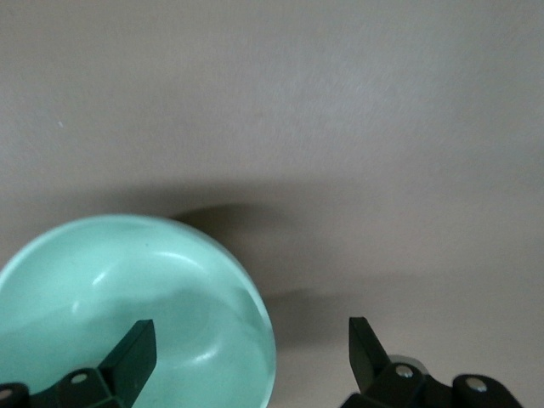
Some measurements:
From where this photo was taken, how far away is point (422, 115)? Report lengths in mm. A rough figure will do. Number only. -> 182
What distance is point (184, 286) from the camera at? Report lengths in mm. A rough figure will do. Number only. -> 189
The green bowl near (127, 297) is how far from point (499, 255)? Report lengths in mm. A rough figure will do. Number only. -> 221
Checking: how far is the green bowl near (127, 297) from my camera right now? Report lengths in mm. A rough figure will do. Number only. -> 187
Compute the depth of point (344, 239) in camera coordinates. Report lengths in mm. A rough figure will do. Number only. -> 194
In three-dimensional space, how far apart are point (501, 94) and point (315, 32)? Report lengths in mm. A rough figure will do. Number only. -> 109
How far back from the lens is point (448, 104)? Report lengths in mm. A rough figure will do. Number only. -> 182
